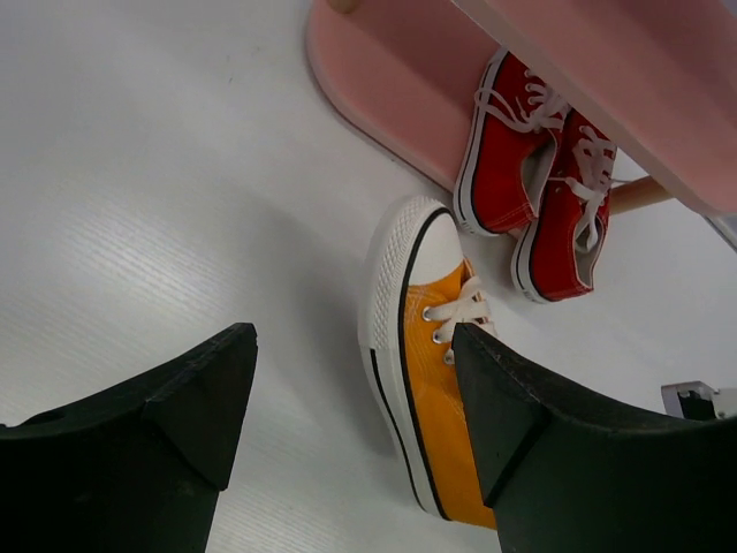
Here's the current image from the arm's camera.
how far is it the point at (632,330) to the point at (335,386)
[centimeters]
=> 39.9 cm
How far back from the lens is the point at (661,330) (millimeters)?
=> 586 mm
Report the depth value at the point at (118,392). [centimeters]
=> 9.0 cm
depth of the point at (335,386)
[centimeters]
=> 39.5 cm
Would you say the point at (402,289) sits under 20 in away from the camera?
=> Yes
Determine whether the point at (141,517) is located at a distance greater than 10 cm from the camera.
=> No
